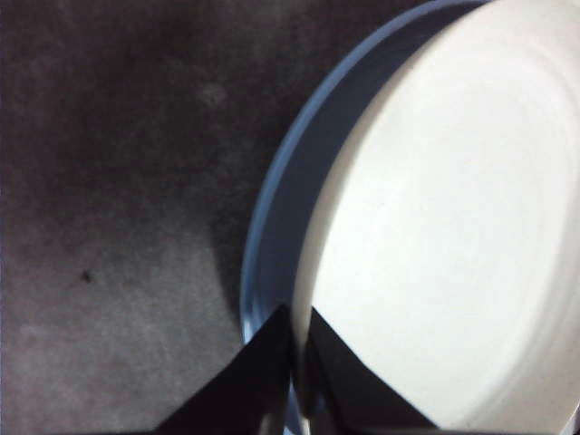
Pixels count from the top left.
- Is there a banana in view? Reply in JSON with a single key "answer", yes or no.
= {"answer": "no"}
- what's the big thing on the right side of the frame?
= It's a smooth white oval or round dish that looks like a plate.
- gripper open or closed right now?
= The gripper looks closed, with its dark tips together at the rim of the white dish.
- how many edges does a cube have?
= A cube has 12 edges.
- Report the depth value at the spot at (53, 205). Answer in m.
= 0.120
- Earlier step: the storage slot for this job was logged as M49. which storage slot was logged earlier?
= The logged storage slot was M49.
